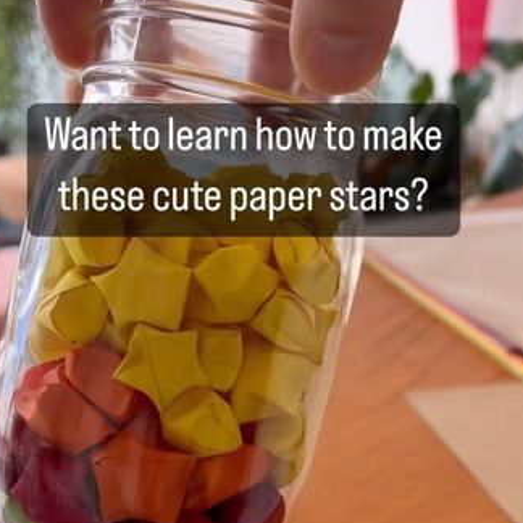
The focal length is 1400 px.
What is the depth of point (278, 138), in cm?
33.1
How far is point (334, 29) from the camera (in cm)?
27.7
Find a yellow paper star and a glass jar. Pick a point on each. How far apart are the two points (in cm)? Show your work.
Yellow paper star: at (146, 289), depth: about 29.7 cm
Glass jar: at (233, 368), depth: about 30.3 cm
Gap across the image: about 2.5 cm
Depth gap = 30.3 - 29.7 = 0.6 cm
Total distance = sqrt(gap across the image^2 + depth gap^2) = sqrt(2.5^2 + 0.6^2) = 2.6 cm
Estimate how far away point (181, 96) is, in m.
0.332
